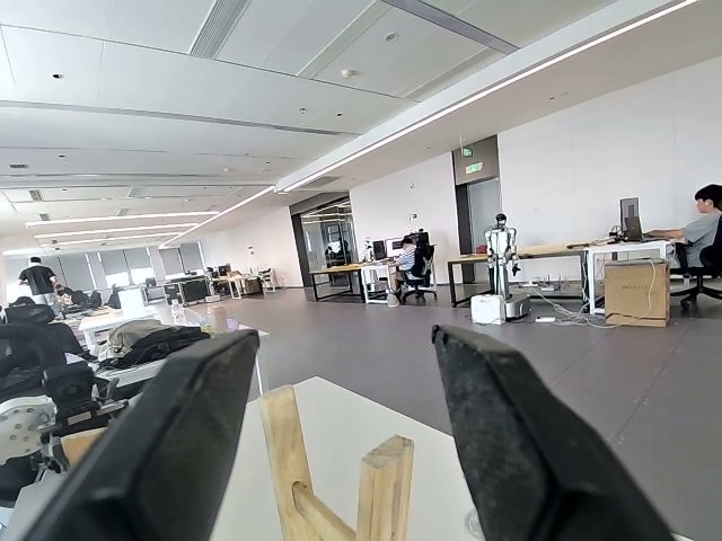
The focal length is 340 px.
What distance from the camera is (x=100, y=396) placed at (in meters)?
0.409

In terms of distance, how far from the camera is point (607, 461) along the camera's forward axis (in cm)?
5.4

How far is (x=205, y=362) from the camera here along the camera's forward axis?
72 millimetres

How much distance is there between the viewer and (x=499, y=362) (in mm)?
70

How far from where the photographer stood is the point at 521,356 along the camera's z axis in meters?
0.073

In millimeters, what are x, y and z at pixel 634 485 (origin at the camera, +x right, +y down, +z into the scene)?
(42, 28, 51)

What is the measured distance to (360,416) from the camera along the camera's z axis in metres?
0.703

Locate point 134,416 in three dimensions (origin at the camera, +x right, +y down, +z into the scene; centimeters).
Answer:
(-4.0, 2.1, 6.2)

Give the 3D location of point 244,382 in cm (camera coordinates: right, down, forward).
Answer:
(-2.9, 2.1, 8.9)

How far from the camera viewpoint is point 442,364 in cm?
9.2

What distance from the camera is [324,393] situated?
0.839 m

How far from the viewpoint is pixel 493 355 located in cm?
7.2

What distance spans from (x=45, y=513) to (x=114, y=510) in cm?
1.0
